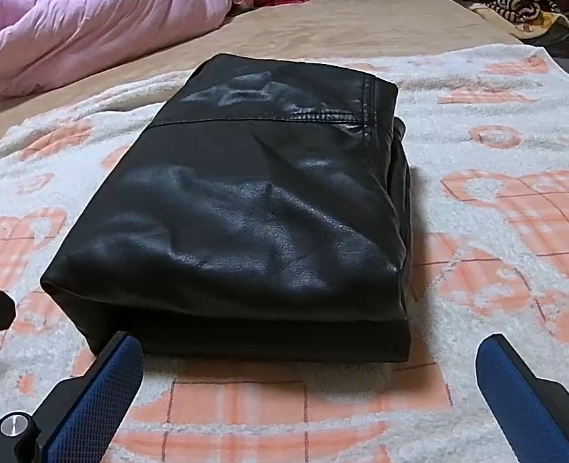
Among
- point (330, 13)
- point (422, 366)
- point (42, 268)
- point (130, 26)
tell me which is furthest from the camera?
point (330, 13)

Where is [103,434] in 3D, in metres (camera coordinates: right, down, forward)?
(-0.044, 0.048, 0.084)

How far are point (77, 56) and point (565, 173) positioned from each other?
1.153m

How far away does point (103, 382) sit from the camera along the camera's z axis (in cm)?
8.8

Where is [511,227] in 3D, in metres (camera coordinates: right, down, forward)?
(0.173, -0.003, 0.282)

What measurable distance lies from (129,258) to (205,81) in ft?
0.694

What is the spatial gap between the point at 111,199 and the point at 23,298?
14.9 centimetres

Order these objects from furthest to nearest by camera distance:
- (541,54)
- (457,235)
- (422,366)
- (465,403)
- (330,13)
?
(330,13)
(541,54)
(457,235)
(422,366)
(465,403)

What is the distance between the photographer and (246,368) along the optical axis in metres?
0.228

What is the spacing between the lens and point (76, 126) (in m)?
0.591

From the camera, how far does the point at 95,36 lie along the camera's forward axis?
0.965 meters

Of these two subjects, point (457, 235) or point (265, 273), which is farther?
point (457, 235)

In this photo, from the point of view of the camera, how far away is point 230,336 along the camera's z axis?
0.216 m

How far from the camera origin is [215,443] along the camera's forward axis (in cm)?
19.3

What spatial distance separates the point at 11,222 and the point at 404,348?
0.440 metres

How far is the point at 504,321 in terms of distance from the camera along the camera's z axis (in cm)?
21.8

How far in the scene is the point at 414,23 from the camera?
98.6 centimetres

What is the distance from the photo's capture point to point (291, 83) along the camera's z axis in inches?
12.65

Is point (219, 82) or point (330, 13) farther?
point (330, 13)

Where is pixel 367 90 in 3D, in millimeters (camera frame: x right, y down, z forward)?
(66, -112, 310)

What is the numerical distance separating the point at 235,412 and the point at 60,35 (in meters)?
1.123

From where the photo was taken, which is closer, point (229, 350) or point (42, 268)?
point (229, 350)

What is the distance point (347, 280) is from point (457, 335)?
0.091 metres
